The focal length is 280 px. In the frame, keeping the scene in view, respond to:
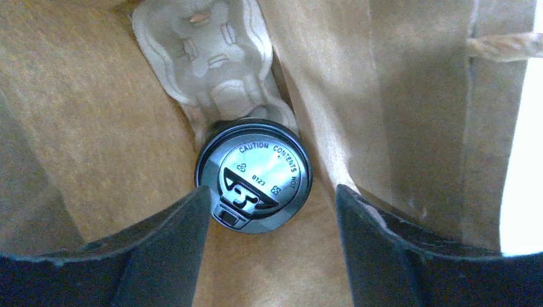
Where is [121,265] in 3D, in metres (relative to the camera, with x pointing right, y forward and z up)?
(-0.033, 0.060, -0.024)

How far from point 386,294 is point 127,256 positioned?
0.069m

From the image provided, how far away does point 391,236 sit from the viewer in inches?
3.07

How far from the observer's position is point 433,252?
6.1cm

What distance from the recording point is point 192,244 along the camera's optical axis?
0.111 metres

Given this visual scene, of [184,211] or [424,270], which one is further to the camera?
[184,211]

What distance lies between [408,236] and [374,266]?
16 millimetres

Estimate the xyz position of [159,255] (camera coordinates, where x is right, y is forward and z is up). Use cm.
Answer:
(-3.2, 8.0, -3.0)

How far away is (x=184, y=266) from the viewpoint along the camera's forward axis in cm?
10.0

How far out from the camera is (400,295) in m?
0.069

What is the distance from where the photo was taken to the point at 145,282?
0.071 meters

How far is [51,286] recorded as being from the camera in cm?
4.6

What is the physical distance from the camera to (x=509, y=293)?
0.041m

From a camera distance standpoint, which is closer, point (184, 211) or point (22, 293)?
point (22, 293)

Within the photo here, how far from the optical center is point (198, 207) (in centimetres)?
12.0

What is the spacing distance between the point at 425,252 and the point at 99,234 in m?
0.125

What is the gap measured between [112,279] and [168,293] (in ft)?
0.111

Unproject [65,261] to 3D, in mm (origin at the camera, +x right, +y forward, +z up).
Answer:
(-33, 45, -17)

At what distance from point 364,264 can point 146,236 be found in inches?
2.81
